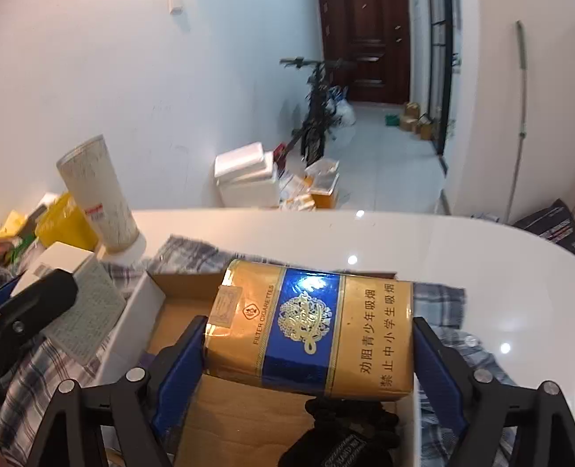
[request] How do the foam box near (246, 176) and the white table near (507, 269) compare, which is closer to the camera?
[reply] The white table.
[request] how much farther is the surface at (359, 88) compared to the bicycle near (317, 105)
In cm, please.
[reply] Around 130.3 cm.
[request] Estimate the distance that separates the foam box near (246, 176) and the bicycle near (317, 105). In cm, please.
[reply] Around 121.7 cm.
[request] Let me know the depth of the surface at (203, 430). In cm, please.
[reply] Around 16.4 cm.
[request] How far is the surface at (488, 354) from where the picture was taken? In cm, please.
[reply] Around 16.8 cm.
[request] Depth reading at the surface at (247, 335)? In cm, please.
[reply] Around 10.1 cm.
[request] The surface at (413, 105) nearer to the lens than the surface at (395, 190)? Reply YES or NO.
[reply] NO.
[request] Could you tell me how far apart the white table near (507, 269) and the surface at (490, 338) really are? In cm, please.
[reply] Around 10.6 cm.
